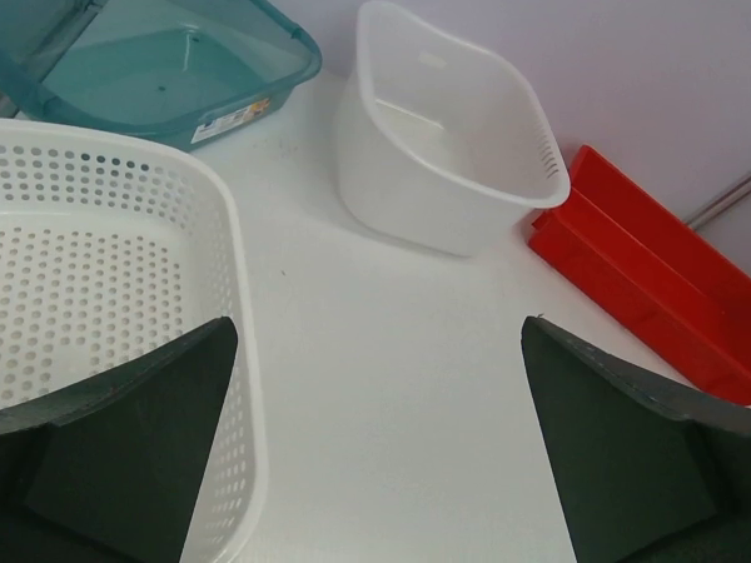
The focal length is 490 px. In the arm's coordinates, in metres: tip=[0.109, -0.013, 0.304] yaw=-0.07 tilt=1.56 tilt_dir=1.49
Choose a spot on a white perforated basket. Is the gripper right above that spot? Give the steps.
White perforated basket: at (110, 247)
Where the gripper would land: (194, 527)
Offset right in the picture ≈ -0.125 m
Offset up in the picture ≈ 0.227 m
Picture right, in the arm's axes = (cos(yaw), sin(yaw)) = (cos(-0.07), sin(-0.07)) = (0.998, -0.070)
Picture up, in the arm's axes = (-sin(yaw), cos(yaw)) = (0.070, 0.998)
Move = offset right × picture right + offset up × picture up = -0.125 × (0.998, -0.070) + 0.227 × (0.070, 0.998) = (-0.109, 0.235) m
Target = tip + move = (0.109, -0.013) + (-0.109, 0.235) = (0.000, 0.222) m
Distance to move = √((-0.109)² + 0.235²) = 0.259 m
Lined up (within 0.02 m)? 0.259 ≥ 0.02, so no
